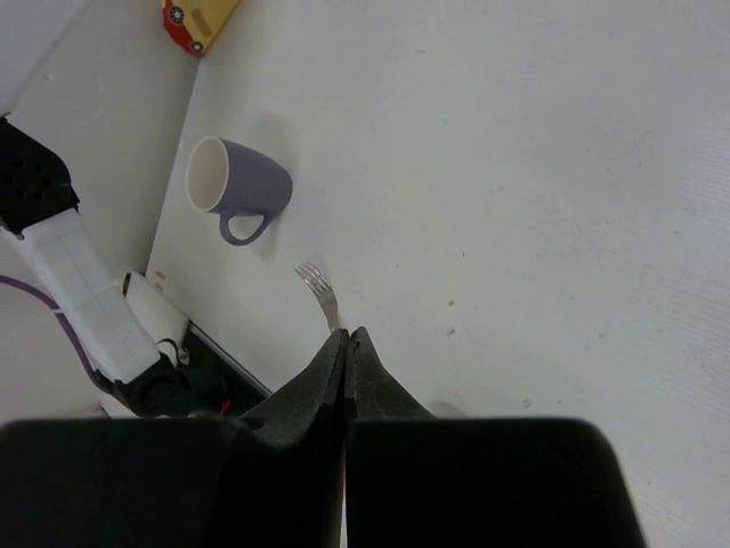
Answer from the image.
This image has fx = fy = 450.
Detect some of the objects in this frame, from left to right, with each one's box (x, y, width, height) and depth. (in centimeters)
purple mug: [186, 137, 106, 108]; 50.6 cm
silver fork: [295, 261, 46, 71]; 52.5 cm

